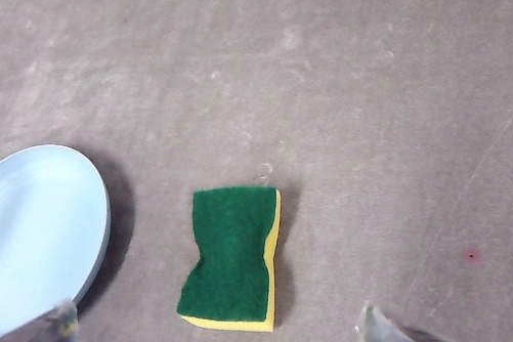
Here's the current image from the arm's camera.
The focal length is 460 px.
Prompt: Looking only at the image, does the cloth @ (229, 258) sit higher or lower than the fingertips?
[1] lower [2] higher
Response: 2

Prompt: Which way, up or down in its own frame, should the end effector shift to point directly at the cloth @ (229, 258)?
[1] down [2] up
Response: 1

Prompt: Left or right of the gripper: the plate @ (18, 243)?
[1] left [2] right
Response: 1

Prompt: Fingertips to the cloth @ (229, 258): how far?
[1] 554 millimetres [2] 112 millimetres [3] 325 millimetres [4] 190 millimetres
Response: 4

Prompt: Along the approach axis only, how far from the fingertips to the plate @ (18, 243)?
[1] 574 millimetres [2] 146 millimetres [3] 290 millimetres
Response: 3

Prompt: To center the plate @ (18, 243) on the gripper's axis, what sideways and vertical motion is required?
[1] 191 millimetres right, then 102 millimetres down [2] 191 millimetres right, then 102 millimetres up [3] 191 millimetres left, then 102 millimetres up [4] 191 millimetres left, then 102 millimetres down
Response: 4

